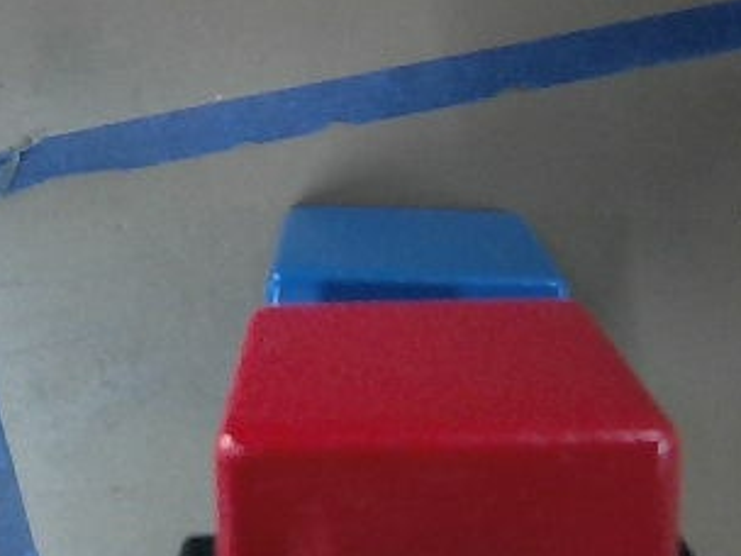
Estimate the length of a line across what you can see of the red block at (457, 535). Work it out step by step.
Actual span ≈ 5.1 cm
Edge pixels: (218, 535), (676, 535)
Span in the image = 676 − 218 = 458 px
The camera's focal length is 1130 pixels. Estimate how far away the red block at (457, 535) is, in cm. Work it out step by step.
Depth = focal length × actual span / span in the image = 1130 × 5.1 / 458 = 12.6 cm
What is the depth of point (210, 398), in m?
0.239
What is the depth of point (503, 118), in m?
0.227
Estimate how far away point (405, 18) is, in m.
0.223
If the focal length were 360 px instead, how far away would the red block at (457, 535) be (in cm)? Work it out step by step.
Depth = focal length × actual span / span in the image = 360 × 5.1 / 458 = 4.0 cm
